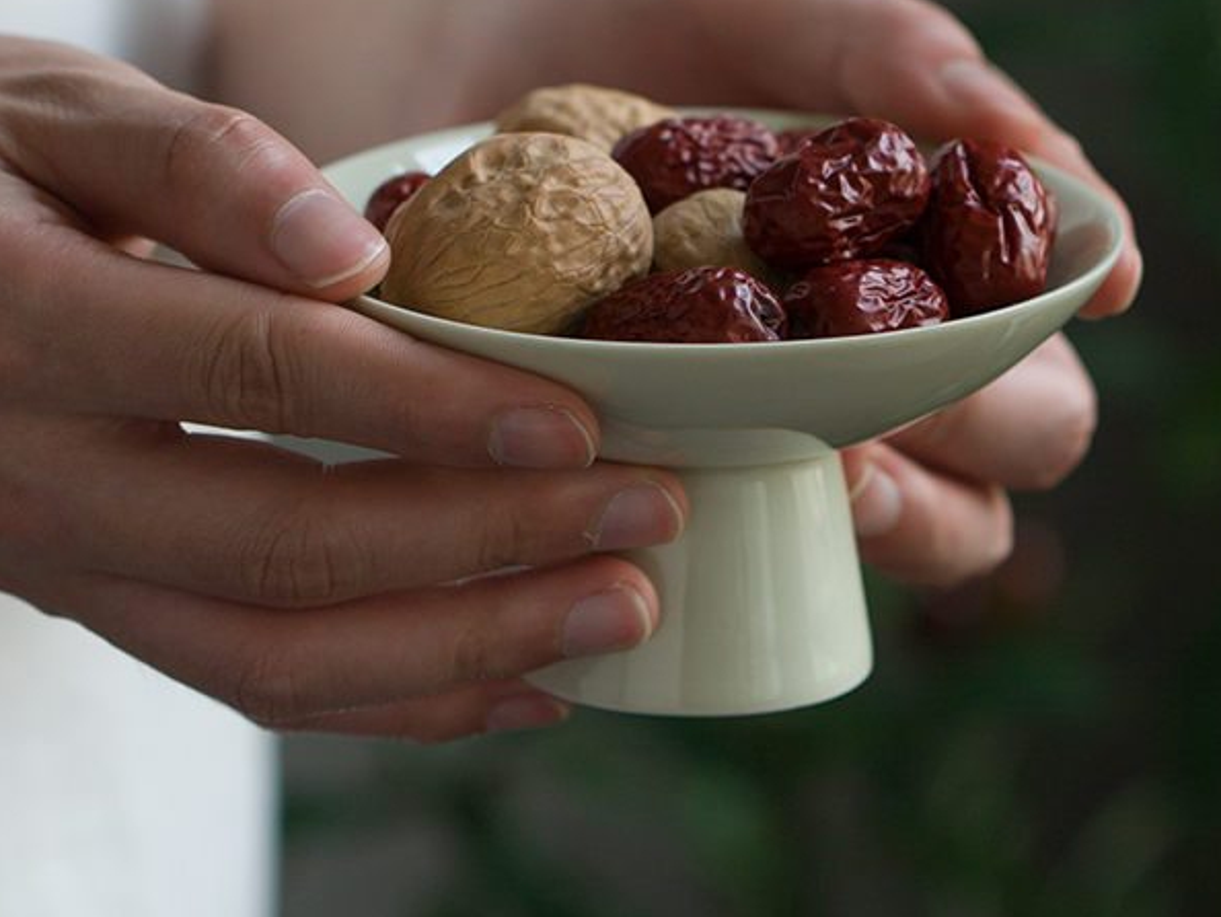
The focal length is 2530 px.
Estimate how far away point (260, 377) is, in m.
0.352
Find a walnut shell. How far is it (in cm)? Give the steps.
Pixel: (519, 235)
Edge pixels: (389, 266), (644, 206)
Span in pixels = sqrt((644 - 389)^2 + (266 - 206)^2) = 262 px
Real span ≈ 4.0 cm
Distance from the camera = focal length * real span / span in pixels = 2530 * 4.0 / 262 = 38.6 cm
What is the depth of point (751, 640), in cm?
38.9
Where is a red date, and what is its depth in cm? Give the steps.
Pixel: (689, 309)
Edge pixels: (588, 315), (782, 305)
Span in pixels = sqrt((782 - 588)^2 + (315 - 305)^2) = 194 px
Real span ≈ 2.9 cm
Distance from the camera = focal length * real span / span in pixels = 2530 * 2.9 / 194 = 37.8 cm
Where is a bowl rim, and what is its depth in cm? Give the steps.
Pixel: (755, 348)
Edge pixels: (348, 305), (1113, 262)
Span in pixels = sqrt((1113 - 348)^2 + (305 - 262)^2) = 766 px
Real span ≈ 10.9 cm
Distance from the camera = focal length * real span / span in pixels = 2530 * 10.9 / 766 = 36.0 cm
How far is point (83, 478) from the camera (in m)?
0.370
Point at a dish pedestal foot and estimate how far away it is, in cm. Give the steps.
Pixel: (745, 603)
Edge pixels: (613, 710), (847, 504)
Span in pixels = sqrt((847 - 613)^2 + (710 - 504)^2) = 312 px
Real span ≈ 4.8 cm
Distance from the camera = focal length * real span / span in pixels = 2530 * 4.8 / 312 = 38.9 cm
